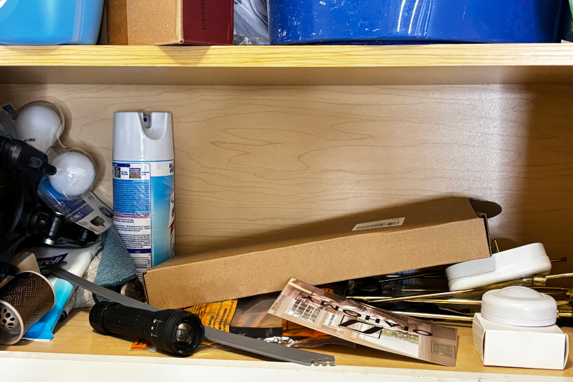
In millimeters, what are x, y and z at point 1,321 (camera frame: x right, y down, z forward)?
(-343, 157, 581)

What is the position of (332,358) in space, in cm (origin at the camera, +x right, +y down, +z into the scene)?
(5, 19, 54)

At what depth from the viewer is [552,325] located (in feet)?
1.83

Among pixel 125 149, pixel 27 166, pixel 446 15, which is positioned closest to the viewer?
pixel 446 15

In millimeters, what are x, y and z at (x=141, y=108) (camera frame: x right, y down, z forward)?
(-264, -150, 877)

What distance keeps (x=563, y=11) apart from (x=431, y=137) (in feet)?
0.98

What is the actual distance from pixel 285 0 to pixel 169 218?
1.37ft

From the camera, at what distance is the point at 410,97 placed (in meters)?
0.84

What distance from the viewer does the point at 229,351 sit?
1.89ft

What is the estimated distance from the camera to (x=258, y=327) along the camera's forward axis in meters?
0.61

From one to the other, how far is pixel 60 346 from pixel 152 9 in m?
0.42

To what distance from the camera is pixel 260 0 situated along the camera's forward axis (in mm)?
685

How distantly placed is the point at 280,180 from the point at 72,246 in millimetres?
366

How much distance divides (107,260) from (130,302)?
97 mm

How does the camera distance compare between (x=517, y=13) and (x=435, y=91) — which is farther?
(x=435, y=91)

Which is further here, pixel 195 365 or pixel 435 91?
pixel 435 91

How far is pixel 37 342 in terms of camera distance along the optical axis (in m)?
0.62

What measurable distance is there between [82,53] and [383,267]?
1.53 feet

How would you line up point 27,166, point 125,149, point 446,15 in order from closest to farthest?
point 446,15
point 27,166
point 125,149

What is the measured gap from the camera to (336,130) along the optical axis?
86 cm

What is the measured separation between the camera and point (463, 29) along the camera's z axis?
1.75 ft

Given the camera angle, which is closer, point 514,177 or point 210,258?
point 210,258

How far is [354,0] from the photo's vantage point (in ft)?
1.73
